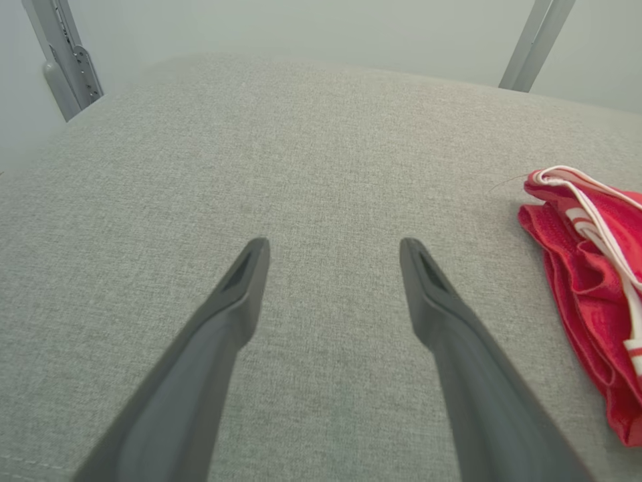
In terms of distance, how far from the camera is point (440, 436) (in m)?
0.15

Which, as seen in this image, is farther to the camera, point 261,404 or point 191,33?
point 191,33

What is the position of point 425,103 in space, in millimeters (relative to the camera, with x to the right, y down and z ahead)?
(114, -149, 346)

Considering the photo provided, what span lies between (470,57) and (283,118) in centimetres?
58.2

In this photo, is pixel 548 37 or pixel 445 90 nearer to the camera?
pixel 445 90

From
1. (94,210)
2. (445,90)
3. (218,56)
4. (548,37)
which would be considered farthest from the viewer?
(548,37)

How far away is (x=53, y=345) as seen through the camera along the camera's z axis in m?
0.16

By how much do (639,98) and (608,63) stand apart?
0.12 metres

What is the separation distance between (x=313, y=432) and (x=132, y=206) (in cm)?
17.8

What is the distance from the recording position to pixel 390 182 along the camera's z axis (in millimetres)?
246

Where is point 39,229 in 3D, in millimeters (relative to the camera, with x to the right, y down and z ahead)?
(-179, -7, 203)

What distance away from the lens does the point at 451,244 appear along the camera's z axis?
0.21 metres

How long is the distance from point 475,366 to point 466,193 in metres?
0.21

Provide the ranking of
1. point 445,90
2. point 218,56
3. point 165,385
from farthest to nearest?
1. point 218,56
2. point 445,90
3. point 165,385

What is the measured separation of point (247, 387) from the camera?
0.523 feet

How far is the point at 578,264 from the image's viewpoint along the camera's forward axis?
0.609 feet

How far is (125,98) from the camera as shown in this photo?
1.093 ft

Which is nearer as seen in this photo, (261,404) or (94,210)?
(261,404)

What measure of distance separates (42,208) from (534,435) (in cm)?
28.0

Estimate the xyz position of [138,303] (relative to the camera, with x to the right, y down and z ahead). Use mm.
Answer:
(-98, 34, 176)

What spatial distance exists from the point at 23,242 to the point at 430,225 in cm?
25.9

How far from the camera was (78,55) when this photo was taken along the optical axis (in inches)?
28.97

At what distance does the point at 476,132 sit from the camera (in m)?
0.31
